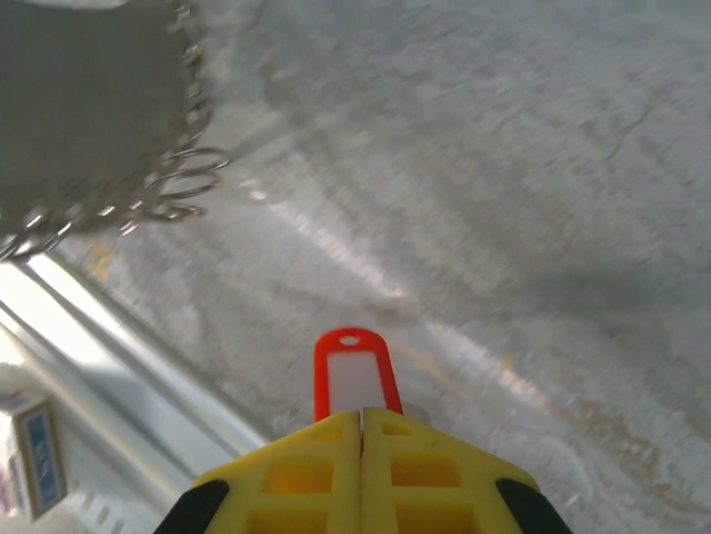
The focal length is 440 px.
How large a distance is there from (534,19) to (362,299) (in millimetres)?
95

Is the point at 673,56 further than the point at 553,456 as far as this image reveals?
No

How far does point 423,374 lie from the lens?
5.77 inches

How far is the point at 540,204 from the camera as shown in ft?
0.402

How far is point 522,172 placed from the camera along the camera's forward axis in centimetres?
12.2

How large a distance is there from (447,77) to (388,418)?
3.71 inches

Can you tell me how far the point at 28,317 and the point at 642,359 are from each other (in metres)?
0.261

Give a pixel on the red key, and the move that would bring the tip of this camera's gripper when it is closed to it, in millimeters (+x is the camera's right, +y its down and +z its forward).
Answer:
[356, 376], offset (-1, -6, 23)

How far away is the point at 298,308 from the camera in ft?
0.516

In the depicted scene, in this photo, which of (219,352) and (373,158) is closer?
(373,158)

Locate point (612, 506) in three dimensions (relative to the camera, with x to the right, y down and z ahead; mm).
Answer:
(81, 75, 135)

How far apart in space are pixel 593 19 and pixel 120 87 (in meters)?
0.152

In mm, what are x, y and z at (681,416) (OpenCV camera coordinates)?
(93, 43, 123)

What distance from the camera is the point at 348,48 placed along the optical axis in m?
0.131

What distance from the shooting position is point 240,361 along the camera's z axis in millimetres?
172

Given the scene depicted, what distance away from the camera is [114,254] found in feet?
0.597

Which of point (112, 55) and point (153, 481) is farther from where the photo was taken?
point (153, 481)

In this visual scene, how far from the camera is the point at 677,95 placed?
106 mm
